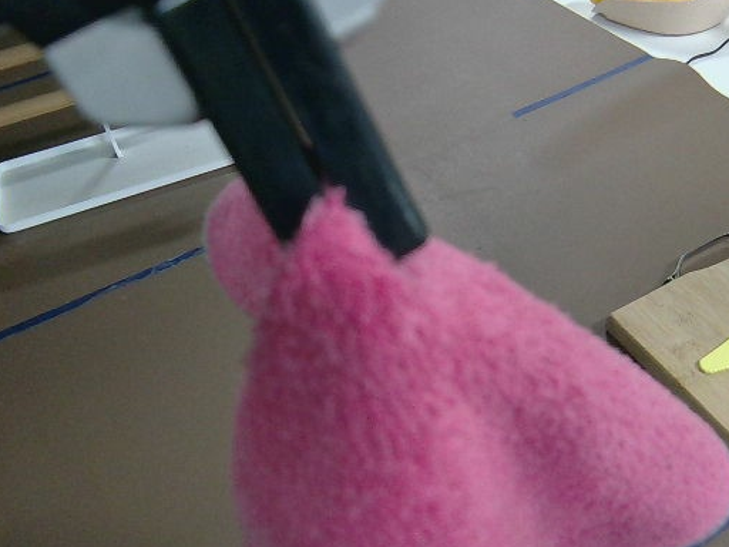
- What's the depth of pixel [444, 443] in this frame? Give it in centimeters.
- Approximately 10.6 cm.
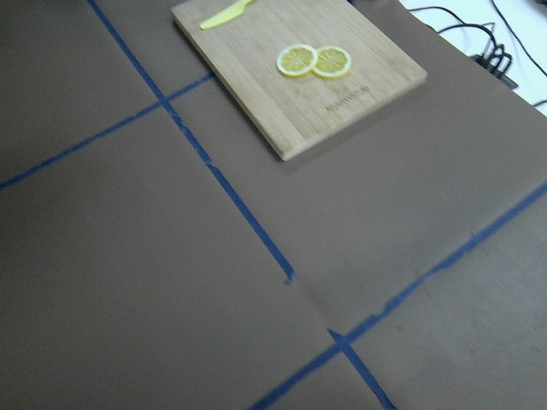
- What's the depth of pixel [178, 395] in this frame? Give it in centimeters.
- Approximately 38.8 cm.
